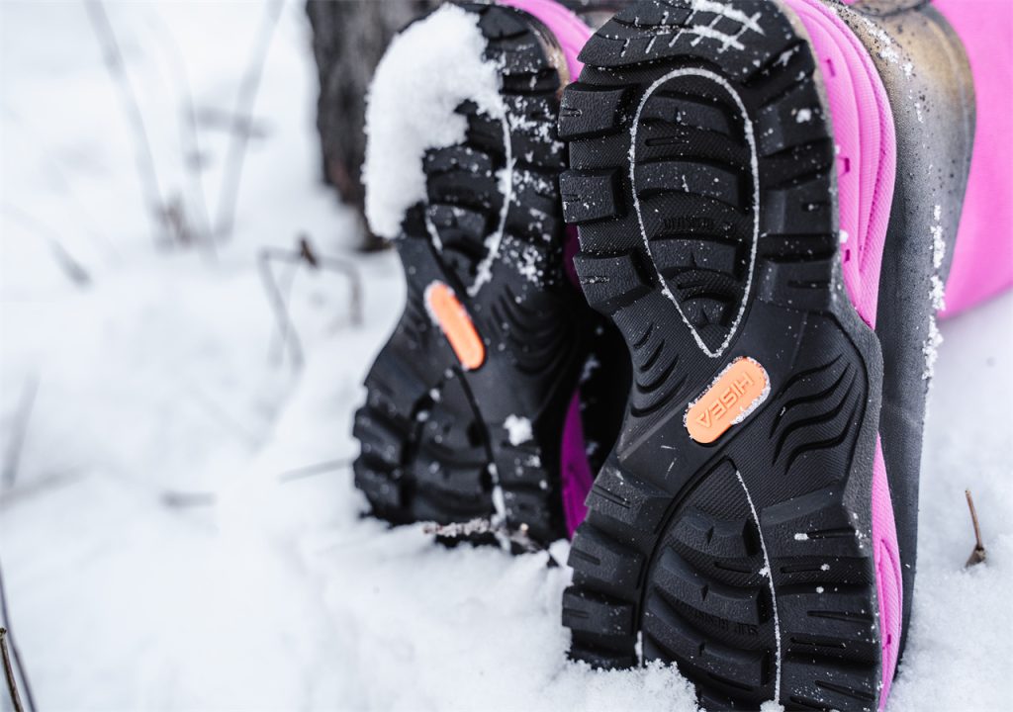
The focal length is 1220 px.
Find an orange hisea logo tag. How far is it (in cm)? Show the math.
Position in the image: (455, 324)
Edge pixels: (431, 284), (478, 366)
Apparent size = √((478 - 431)² + (366 - 284)²) = 95 px
True size ≈ 3.6 cm
Distance = focal length × true size / apparent size = 1220 × 3.6 / 95 = 46.2 cm
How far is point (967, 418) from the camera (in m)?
0.45
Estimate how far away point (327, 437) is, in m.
0.56
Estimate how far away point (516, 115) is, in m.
0.42
